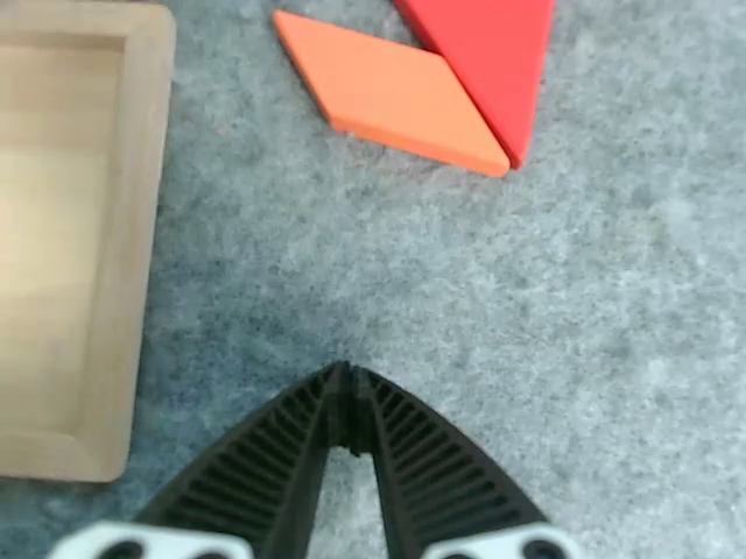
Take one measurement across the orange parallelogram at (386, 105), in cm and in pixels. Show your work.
True size ≈ 2.6 cm
Endpoints: (376, 142), (404, 45)
Apparent size = √((404 − 376)² + (142 − 45)²) = 101 px
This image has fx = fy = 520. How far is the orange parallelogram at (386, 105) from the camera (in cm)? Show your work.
Distance = focal length × true size ÷ apparent size = 520 × 2.6 ÷ 101 = 13.4 cm
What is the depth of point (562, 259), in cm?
14.1
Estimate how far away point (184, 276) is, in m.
0.138
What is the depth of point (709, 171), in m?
0.145
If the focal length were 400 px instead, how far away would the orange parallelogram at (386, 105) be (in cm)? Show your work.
Distance = focal length × true size ÷ apparent size = 400 × 2.6 ÷ 101 = 10.3 cm
